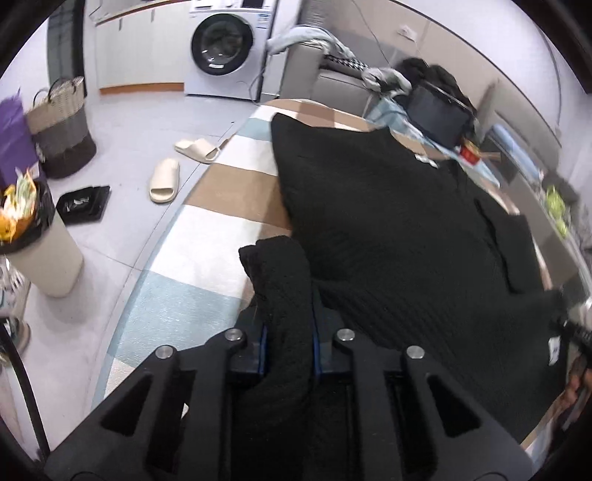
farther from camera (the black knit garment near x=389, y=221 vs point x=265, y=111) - Point x=265, y=111.
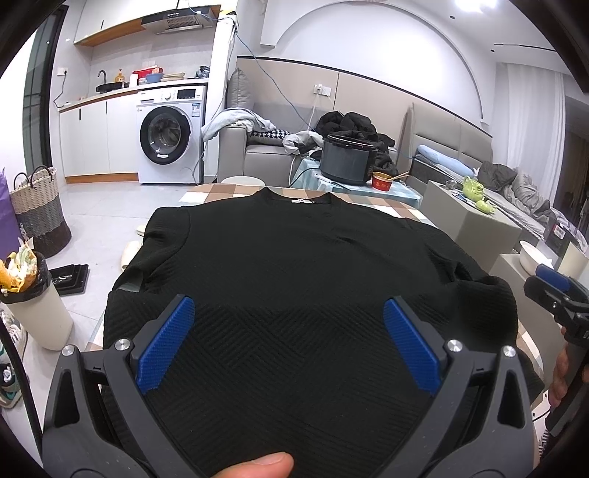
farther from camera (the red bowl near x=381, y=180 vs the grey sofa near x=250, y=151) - The grey sofa.
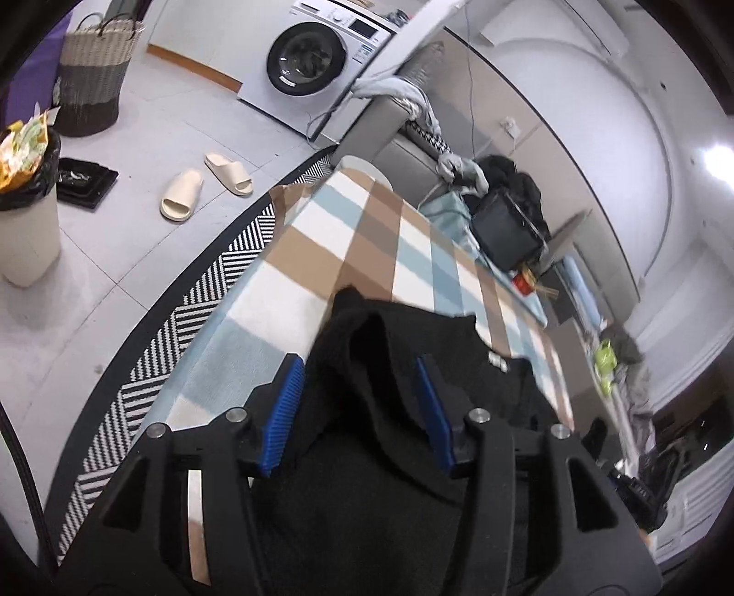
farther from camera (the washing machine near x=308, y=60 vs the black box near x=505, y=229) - The washing machine.
